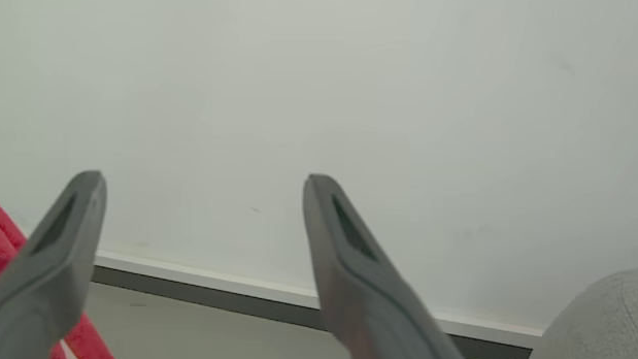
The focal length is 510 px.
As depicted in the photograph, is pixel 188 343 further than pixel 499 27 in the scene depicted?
Yes

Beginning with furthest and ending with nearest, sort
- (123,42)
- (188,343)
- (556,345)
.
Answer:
(188,343), (123,42), (556,345)

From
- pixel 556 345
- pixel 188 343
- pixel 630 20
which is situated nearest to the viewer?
pixel 556 345

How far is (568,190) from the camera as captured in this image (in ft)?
2.178

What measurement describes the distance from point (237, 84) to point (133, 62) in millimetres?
157

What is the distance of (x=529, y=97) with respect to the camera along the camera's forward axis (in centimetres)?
62.3

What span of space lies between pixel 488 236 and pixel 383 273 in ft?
2.158

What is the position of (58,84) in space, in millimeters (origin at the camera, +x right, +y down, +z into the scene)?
(-399, -147, 708)

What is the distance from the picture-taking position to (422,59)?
2.031ft

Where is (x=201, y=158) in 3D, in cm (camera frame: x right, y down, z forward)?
(-17.4, -3.1, 72.5)

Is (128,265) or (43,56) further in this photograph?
(128,265)

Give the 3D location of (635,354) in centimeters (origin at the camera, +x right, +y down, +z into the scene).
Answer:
(20.5, 11.5, 37.9)

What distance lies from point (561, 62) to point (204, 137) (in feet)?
1.449

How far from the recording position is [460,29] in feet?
1.967

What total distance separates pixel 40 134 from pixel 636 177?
818mm

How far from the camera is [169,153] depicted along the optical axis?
0.729m

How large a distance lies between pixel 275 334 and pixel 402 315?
76.9 cm

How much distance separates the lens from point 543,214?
68.2 centimetres

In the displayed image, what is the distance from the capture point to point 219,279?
0.808m

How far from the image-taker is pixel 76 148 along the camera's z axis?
2.470 feet

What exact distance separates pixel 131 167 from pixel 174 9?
0.857ft

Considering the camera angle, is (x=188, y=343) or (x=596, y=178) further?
(x=188, y=343)

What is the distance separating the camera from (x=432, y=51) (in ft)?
2.012
